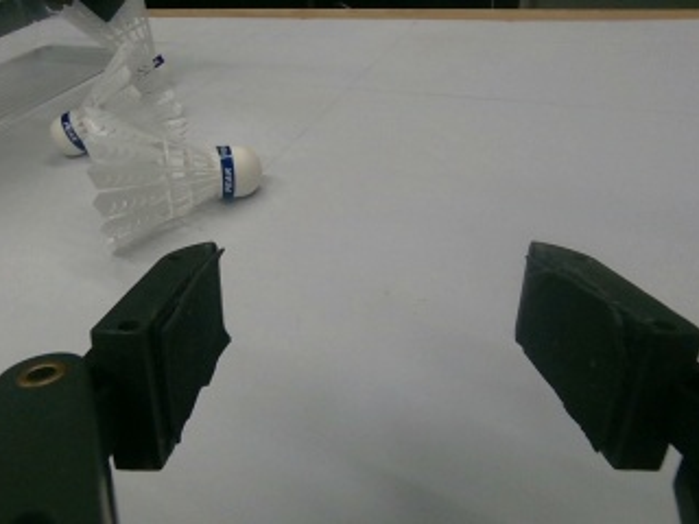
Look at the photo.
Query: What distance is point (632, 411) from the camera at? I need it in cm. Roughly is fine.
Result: approx. 7cm
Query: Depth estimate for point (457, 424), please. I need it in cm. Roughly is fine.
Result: approx. 14cm
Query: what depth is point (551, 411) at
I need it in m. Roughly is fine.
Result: approx. 0.14m
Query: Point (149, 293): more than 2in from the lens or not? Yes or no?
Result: yes
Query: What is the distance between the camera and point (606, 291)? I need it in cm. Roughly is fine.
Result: approx. 8cm
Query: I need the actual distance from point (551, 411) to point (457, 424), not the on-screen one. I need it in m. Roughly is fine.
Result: approx. 0.03m
